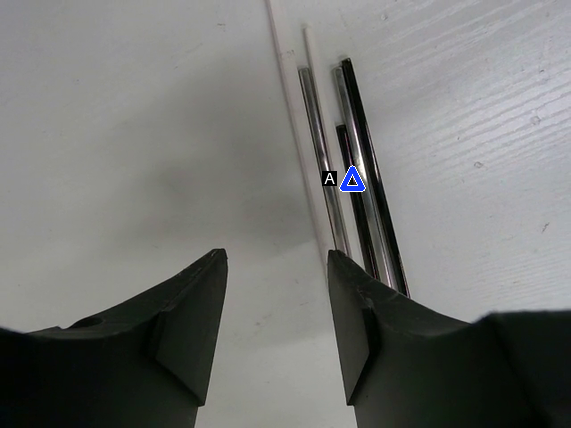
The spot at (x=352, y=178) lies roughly 5 cm from the fingertips.
